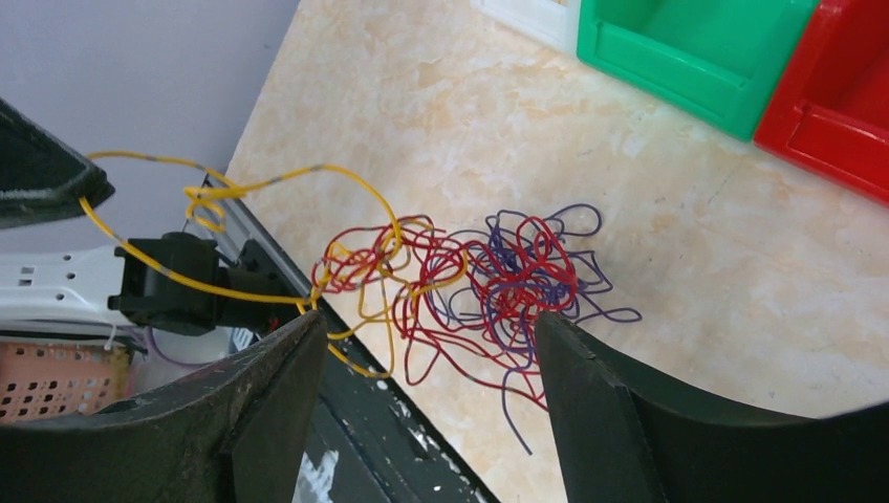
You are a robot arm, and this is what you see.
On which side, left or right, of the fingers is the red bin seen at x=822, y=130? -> right
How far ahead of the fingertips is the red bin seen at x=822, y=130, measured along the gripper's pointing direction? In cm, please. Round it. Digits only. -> 8
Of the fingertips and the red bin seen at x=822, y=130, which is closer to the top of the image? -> the red bin seen at x=822, y=130
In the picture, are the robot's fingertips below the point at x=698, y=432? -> no
